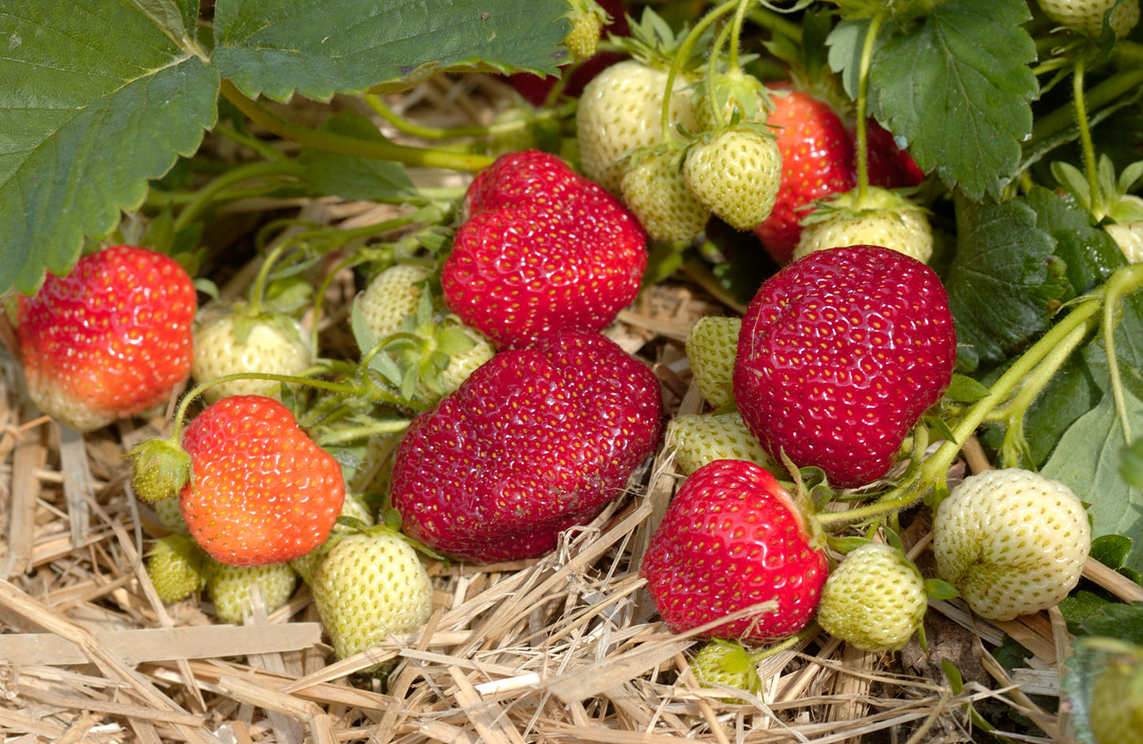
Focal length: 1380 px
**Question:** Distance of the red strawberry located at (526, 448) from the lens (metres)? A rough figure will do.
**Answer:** 0.25

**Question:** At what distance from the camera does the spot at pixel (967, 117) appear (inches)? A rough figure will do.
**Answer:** 10

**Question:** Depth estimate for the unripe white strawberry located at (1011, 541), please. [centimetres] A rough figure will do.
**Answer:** 22

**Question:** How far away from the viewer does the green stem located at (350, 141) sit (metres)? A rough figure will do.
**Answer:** 0.28

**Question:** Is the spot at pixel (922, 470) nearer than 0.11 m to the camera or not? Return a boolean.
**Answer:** false

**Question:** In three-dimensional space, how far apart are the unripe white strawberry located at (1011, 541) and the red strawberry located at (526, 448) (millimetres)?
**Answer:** 83

